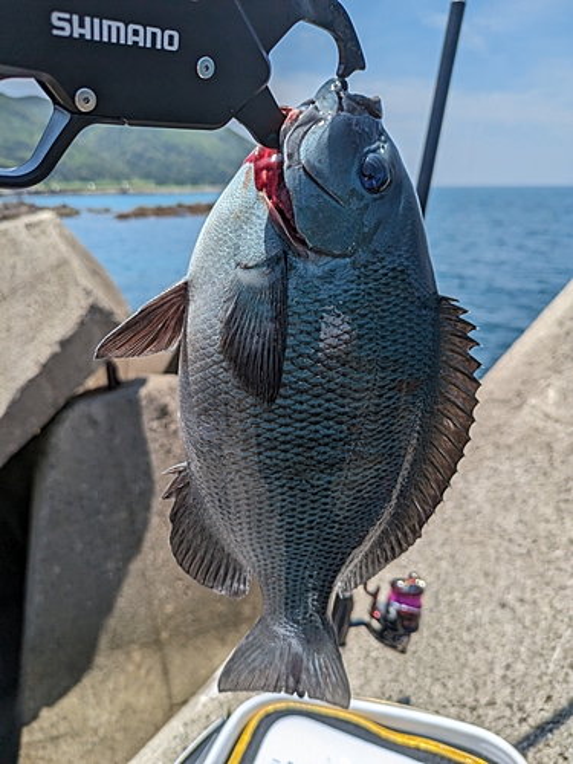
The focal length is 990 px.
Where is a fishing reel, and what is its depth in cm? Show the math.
Location: (385, 613)
Edges: (335, 628), (420, 602)
Apparent size = sqrt((420 - 335)^2 + (628 - 602)^2) = 89 px
Real size: about 11.0 cm
Depth = focal length * real size / apparent size = 990 * 11.0 / 89 = 122.4 cm
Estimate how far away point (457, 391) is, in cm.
68.2
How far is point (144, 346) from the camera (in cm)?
68.7
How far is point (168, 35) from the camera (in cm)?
58.3
